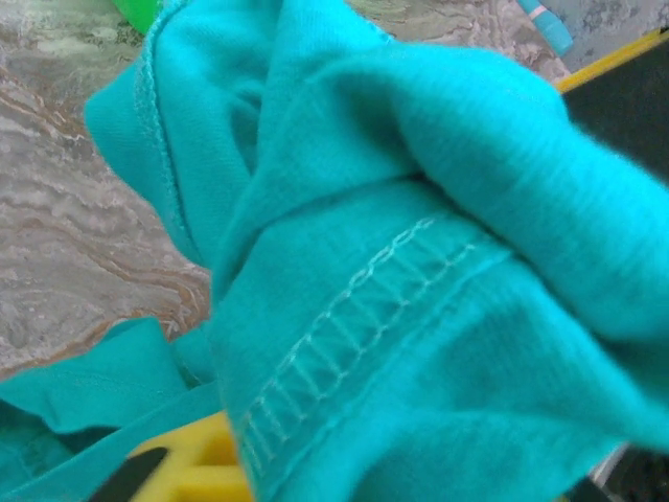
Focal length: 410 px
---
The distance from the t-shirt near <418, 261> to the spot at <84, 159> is 30.0 centimetres.
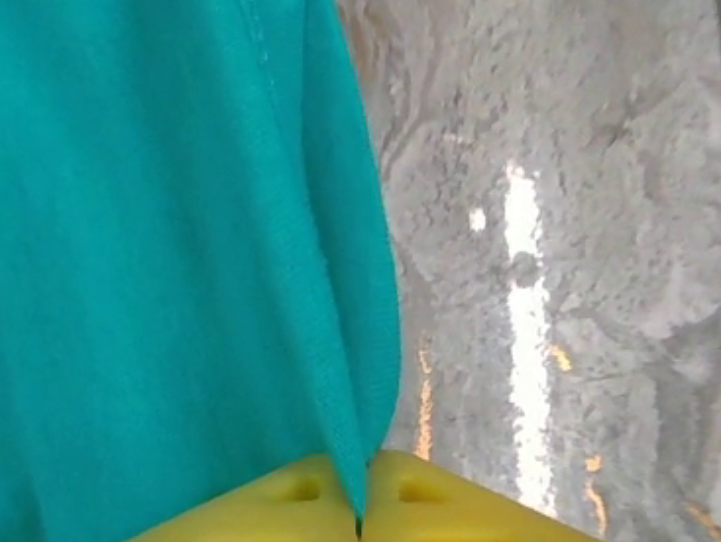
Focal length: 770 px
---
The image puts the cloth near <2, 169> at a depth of 12.4 centimetres.
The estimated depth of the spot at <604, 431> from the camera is 14.2 centimetres.
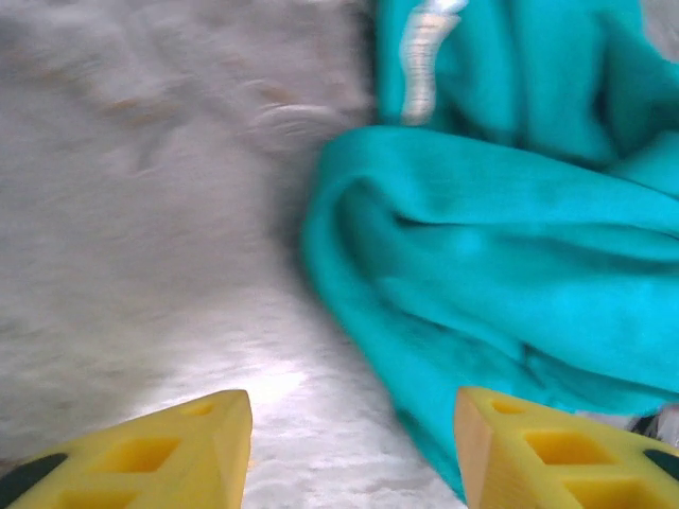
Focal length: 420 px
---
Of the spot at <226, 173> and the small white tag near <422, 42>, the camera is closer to the spot at <226, 173>.
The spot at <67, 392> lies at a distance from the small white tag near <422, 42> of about 14.4 centimetres.
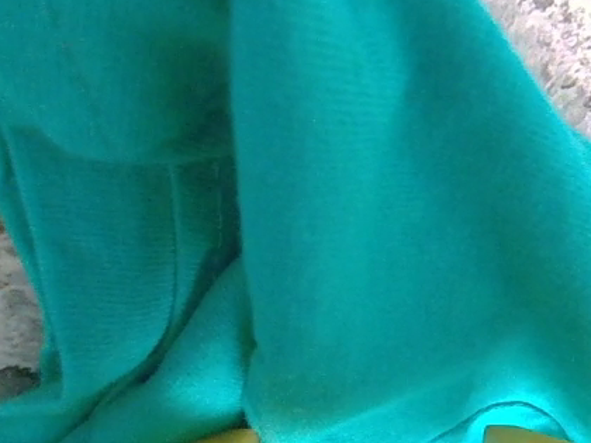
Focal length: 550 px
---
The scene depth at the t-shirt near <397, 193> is 7.5 centimetres.
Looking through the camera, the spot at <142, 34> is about 5.9 centimetres away.
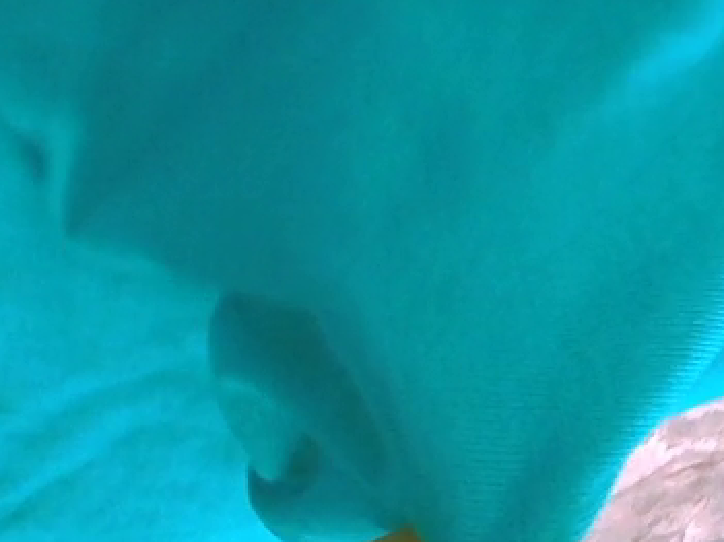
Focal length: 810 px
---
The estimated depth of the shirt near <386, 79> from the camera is 14.7 centimetres.
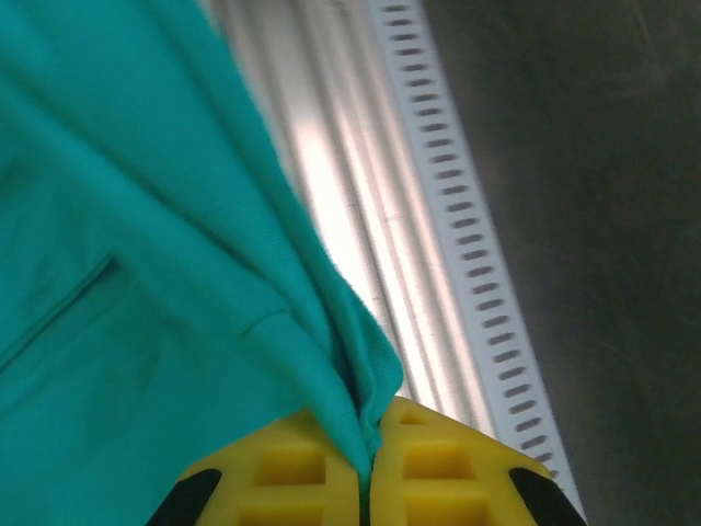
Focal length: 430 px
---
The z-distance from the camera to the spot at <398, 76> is 28.3 centimetres.
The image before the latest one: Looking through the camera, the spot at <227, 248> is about 14.2 centimetres away.
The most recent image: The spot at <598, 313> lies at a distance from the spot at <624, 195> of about 8.8 centimetres.
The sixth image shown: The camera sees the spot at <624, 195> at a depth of 30.1 centimetres.
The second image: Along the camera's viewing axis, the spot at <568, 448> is 14.0 centimetres out.
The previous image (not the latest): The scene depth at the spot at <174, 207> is 14.2 centimetres.
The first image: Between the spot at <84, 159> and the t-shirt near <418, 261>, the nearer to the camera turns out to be the t-shirt near <418, 261>.
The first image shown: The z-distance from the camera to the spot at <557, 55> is 52.7 centimetres.
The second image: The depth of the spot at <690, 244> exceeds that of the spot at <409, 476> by 6.8 centimetres.
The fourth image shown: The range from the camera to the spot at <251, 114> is 6.3 centimetres.
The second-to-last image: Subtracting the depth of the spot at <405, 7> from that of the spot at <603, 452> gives -7.0 centimetres.
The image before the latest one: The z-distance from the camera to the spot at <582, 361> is 8.5 centimetres.
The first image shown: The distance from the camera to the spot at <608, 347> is 5.2 centimetres.
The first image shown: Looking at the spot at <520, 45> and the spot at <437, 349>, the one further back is the spot at <520, 45>.
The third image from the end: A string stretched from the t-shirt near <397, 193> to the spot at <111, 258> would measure 3.7 centimetres.
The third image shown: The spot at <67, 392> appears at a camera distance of 8.9 centimetres.
